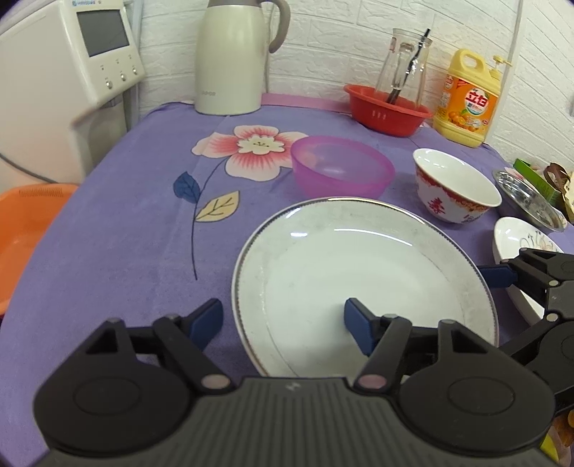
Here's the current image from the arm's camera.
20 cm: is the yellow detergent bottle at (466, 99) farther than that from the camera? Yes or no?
Yes.

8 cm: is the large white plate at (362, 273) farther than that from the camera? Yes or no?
Yes.

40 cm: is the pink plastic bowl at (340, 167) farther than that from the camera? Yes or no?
No.

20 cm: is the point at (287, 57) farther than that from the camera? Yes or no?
Yes.

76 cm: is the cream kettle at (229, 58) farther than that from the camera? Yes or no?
No.

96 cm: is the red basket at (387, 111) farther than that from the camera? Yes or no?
No.

